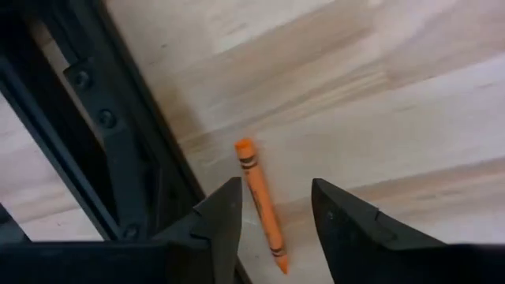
the orange crayon seen at (260, 202) vertical misalignment, end effector frame - 0.9 inches down
end effector to the orange crayon seen at (260, 202) axial - 1.0 inches
the orange crayon seen at (260, 202) side-to-side offset - 0.3 inches left
